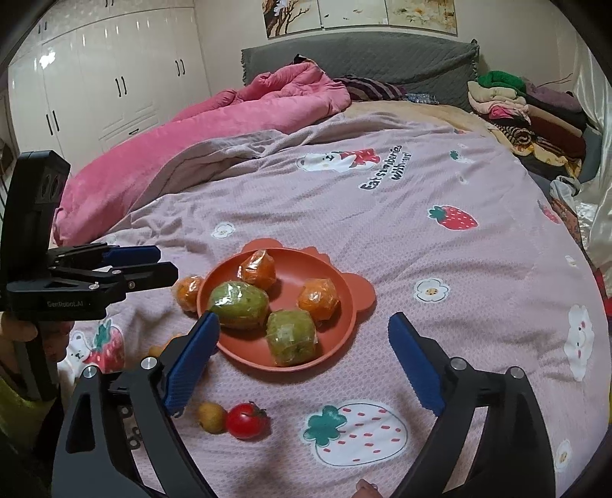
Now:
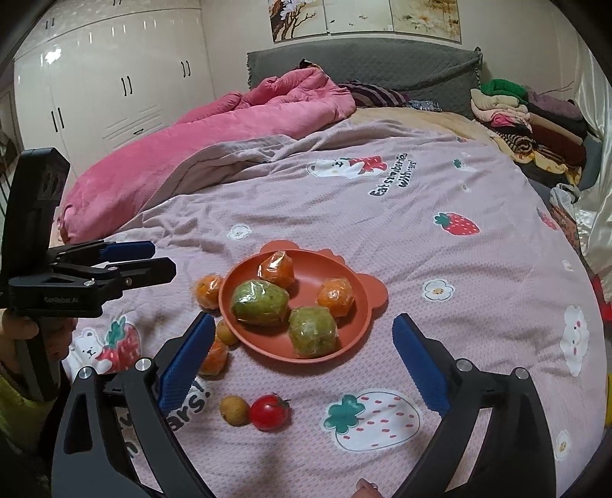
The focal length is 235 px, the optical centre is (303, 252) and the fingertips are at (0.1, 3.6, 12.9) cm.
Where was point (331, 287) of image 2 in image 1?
[312, 288]
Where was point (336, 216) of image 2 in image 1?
[323, 212]
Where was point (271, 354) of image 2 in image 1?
[245, 361]
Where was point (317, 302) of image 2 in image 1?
[298, 305]
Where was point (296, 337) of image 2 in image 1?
[271, 343]
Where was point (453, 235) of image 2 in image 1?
[449, 230]
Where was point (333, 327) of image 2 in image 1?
[312, 333]
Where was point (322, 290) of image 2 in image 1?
[303, 291]
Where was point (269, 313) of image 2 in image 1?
[246, 316]
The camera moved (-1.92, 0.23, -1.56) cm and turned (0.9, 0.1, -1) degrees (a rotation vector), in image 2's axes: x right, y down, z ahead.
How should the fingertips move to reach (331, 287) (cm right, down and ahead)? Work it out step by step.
In image 1: (312, 288)
Lens distortion: small
Without the rotation = (312, 288) rotated by (-0.9, -0.1, 1) degrees = (311, 292)
Disparity in x = 311 − 331 = -20 px
Pixels from centre = 311 − 303 = 8 px
Depth = (focal length × move right − pixels from centre × move ahead) ÷ disparity = (235 × (-1.92) − 8 × (-1.56)) ÷ (-20) = (-451.2 − (-12.48)) ÷ (-20) = -438.72 ÷ (-20) = 21.9 cm
Right of the camera = (x − centre x) × depth ÷ focal length = (331 − 303) × 21.9 ÷ 235 = 2.6 cm
Down from the camera = (y − centre y) × depth ÷ focal length = (287 − 252) × 21.9 ÷ 235 = 3.3 cm
From the fingertips = (right, down, depth) − fingertips = (2.6, 3.3, 21.9) − (0.1, 3.6, 12.9) = (2.5, -0.3, 9.0) cm
Between the fingers? no
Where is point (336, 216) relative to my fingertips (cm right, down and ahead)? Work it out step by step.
In image 1: (323, 212)
Lens distortion: small
Without the rotation = (323, 212) rotated by (-0.9, -0.1, 1) degrees = (323, 216)
Disparity in x = 323 − 336 = -13 px
Pixels from centre = 323 − 303 = 20 px
Depth = (focal length × move right − pixels from centre × move ahead) ÷ disparity = (235 × (-1.92) − 20 × (-1.56)) ÷ (-13) = (-451.2 − (-31.2)) ÷ (-13) = -420 ÷ (-13) = 32.3 cm
Right of the camera = (x − centre x) × depth ÷ focal length = (336 − 303) × 32.3 ÷ 235 = 4.5 cm
Down from the camera = (y − centre y) × depth ÷ focal length = (216 − 252) × 32.3 ÷ 235 = -4.9 cm
From the fingertips = (right, down, depth) − fingertips = (4.5, -4.9, 32.3) − (0.1, 3.6, 12.9) = (4.4, -8.5, 19.4) cm
Between the fingers? no
